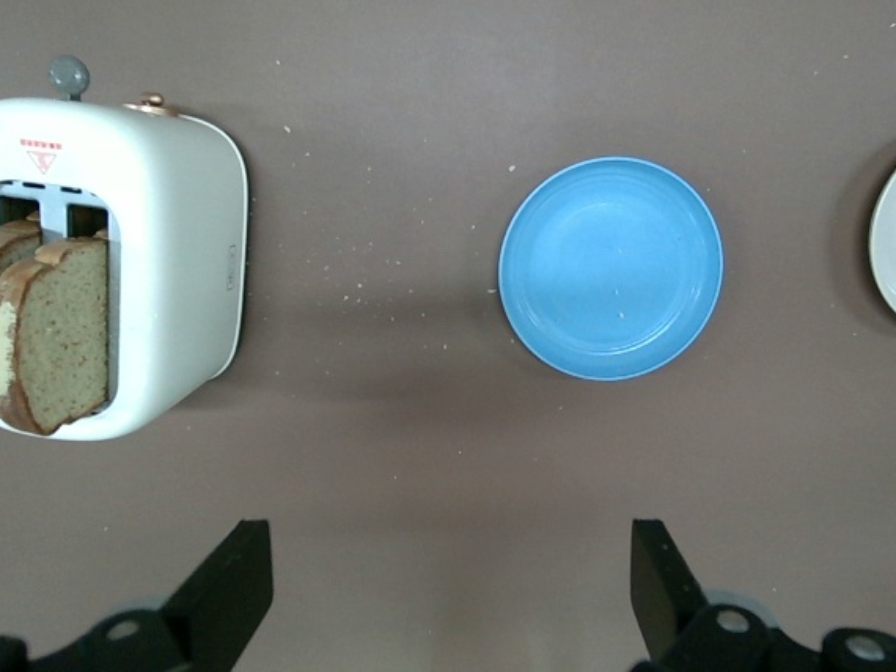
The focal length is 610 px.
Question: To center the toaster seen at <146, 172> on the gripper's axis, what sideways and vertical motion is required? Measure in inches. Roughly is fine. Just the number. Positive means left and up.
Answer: +8, +5

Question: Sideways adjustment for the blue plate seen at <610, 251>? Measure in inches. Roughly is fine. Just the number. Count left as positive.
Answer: -5

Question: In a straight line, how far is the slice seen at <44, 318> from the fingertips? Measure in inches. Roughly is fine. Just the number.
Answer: 12

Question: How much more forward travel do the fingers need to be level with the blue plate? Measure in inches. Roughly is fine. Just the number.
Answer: 16

